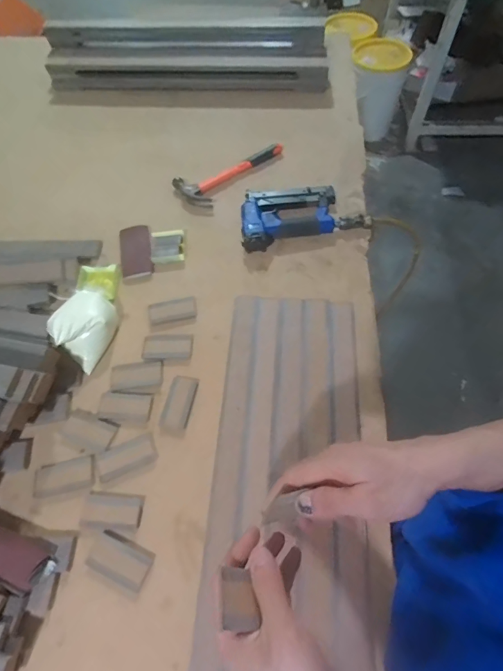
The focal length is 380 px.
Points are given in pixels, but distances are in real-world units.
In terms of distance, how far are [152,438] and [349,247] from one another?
0.478 metres

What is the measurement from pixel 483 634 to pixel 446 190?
220.5 centimetres

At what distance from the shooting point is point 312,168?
0.843 m

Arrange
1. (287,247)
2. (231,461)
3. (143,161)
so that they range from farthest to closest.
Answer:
(143,161), (287,247), (231,461)

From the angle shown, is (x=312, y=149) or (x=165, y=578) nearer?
(x=165, y=578)

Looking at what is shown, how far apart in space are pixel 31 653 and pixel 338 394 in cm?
50.0

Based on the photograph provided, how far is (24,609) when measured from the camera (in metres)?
0.460

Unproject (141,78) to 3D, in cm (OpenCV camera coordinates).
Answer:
(-29.3, -68.5, 101.8)

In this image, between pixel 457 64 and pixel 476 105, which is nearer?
pixel 457 64

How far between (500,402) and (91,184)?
60.15 inches

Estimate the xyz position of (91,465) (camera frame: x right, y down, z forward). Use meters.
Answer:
(-0.231, 0.188, 0.551)

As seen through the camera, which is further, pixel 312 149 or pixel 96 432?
pixel 312 149

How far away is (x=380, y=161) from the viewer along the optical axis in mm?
2153

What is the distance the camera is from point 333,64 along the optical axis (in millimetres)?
933

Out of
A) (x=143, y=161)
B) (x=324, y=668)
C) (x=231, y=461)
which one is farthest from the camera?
(x=143, y=161)

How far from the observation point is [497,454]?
1.067ft

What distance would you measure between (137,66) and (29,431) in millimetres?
968

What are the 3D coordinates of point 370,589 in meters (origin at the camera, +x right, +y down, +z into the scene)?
(0.143, 0.303, 0.454)

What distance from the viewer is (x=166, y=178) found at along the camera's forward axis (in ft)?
2.688

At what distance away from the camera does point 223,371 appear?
0.612 metres

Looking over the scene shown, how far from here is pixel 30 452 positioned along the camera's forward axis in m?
0.563

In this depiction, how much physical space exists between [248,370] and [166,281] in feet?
0.795

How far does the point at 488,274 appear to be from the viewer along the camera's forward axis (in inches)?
69.71
